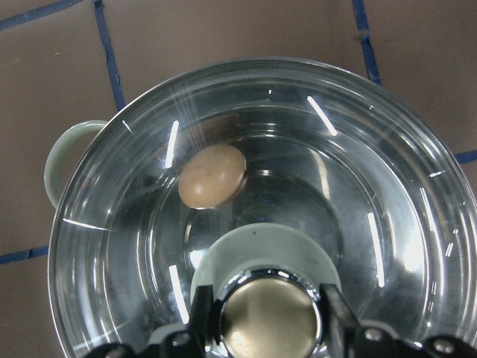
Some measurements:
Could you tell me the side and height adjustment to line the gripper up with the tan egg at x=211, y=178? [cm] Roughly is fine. Slide 3 cm left and 5 cm up.
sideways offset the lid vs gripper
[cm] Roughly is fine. It comes to 6 cm right.
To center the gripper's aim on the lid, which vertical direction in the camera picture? Go up to aim at the lid.
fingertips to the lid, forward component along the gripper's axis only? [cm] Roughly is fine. Still 9 cm.
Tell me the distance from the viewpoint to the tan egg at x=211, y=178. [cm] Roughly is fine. 26 cm, roughly.
